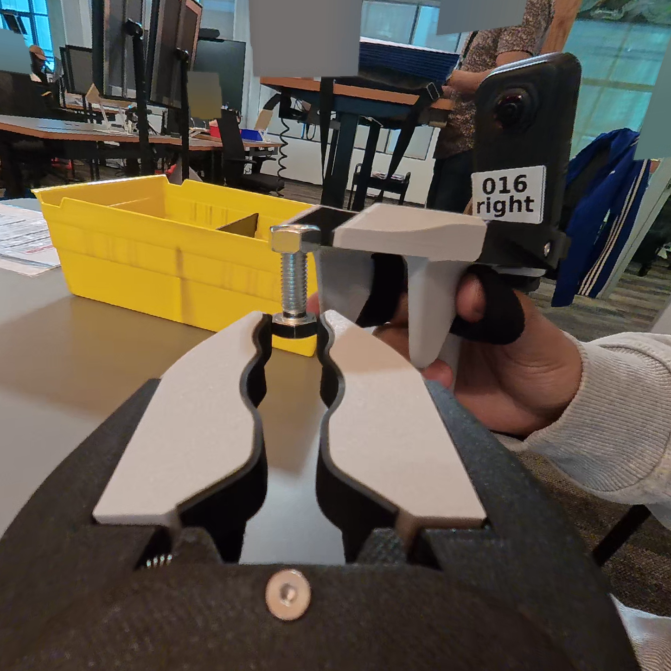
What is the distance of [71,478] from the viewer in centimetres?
6.4

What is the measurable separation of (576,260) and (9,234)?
6.701 feet

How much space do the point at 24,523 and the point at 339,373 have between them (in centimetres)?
6.9

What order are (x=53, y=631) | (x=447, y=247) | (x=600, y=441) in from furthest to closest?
1. (x=600, y=441)
2. (x=447, y=247)
3. (x=53, y=631)

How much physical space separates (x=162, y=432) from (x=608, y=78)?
6719 mm

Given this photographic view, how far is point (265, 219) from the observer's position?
19.27 inches

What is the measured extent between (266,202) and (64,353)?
0.304 m

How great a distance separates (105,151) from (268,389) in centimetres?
251.8

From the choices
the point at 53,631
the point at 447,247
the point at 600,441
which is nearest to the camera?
the point at 53,631

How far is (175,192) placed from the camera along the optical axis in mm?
490

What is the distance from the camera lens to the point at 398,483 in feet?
0.229

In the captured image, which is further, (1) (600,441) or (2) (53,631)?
(1) (600,441)

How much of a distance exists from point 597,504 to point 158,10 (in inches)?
79.31

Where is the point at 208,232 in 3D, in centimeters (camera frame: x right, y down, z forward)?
(-10.4, -8.3, 29.4)

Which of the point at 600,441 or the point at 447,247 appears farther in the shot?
the point at 600,441

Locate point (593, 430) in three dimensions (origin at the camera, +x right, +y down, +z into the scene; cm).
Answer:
(14.0, 5.3, 22.3)

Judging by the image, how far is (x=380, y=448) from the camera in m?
0.077

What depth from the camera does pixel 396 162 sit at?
152.6 centimetres

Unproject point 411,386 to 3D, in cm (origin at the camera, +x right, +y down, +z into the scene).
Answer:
(1.8, 1.2, 9.4)

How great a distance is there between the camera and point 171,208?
49.8 cm

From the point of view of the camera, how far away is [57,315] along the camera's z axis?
0.323 metres

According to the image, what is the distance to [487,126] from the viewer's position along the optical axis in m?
0.214
